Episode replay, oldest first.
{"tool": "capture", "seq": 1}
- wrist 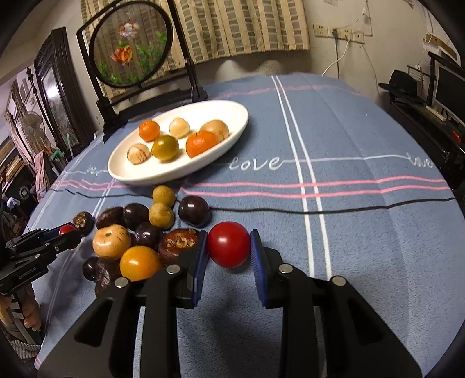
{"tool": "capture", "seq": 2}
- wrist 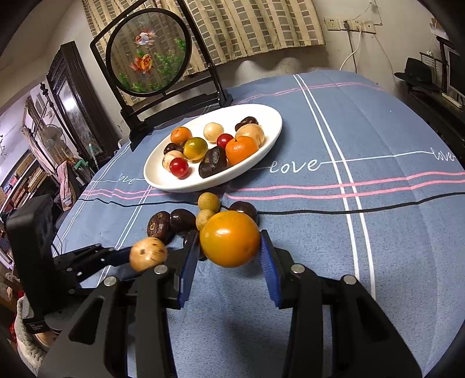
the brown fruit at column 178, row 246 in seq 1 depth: 135 mm
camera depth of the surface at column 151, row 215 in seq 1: 169 mm
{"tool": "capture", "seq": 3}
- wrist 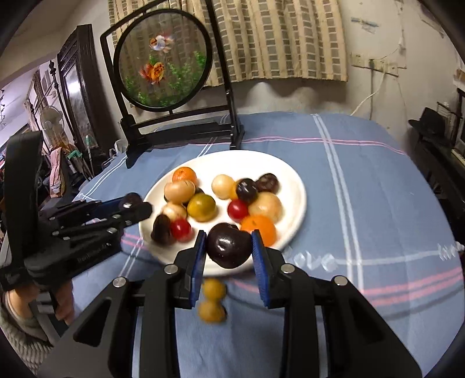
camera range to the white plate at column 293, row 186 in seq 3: 254 mm
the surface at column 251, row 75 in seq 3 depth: 854 mm
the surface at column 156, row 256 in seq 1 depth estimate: 132 mm
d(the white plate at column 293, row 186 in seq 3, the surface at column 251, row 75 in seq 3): 875 mm
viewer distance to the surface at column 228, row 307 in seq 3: 165 mm
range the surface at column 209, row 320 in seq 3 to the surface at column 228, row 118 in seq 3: 582 mm
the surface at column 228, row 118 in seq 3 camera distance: 585 mm
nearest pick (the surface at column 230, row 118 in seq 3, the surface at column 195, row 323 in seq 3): the surface at column 195, row 323 in seq 3
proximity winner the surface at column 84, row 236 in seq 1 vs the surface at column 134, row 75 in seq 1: the surface at column 84, row 236 in seq 1
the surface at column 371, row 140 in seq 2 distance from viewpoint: 183 mm
